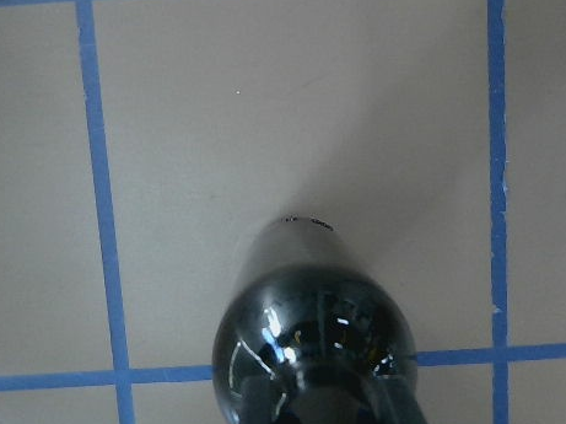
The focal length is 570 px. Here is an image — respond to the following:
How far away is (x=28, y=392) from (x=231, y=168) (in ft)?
0.65

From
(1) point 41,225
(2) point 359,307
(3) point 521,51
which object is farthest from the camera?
(1) point 41,225

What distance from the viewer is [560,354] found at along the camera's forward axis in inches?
14.16

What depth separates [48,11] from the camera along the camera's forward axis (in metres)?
0.34

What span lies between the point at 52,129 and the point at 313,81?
0.16m

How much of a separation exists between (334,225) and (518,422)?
0.576 feet

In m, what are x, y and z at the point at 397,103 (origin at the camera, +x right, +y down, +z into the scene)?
(0.068, -0.065, 0.338)

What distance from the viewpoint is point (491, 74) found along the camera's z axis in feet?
1.10

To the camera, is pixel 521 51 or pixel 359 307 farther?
pixel 521 51

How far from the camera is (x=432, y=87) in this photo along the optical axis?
33.6 centimetres

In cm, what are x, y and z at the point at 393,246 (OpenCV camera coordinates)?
(6.8, 2.1, 35.1)

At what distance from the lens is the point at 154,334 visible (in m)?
0.36

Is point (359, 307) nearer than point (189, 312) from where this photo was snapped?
Yes

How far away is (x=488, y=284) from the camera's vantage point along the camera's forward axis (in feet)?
1.16

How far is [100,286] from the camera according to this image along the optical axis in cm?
36.0

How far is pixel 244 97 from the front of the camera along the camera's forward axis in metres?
0.34

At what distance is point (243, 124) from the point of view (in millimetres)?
342

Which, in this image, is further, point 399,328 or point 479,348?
point 479,348

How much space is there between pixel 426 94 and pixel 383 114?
0.03 m

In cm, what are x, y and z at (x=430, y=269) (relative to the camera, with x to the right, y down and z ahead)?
(9.2, 3.6, 35.3)

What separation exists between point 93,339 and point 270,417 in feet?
0.84

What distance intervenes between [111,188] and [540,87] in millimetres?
267

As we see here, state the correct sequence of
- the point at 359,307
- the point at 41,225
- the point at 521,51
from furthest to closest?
1. the point at 41,225
2. the point at 521,51
3. the point at 359,307
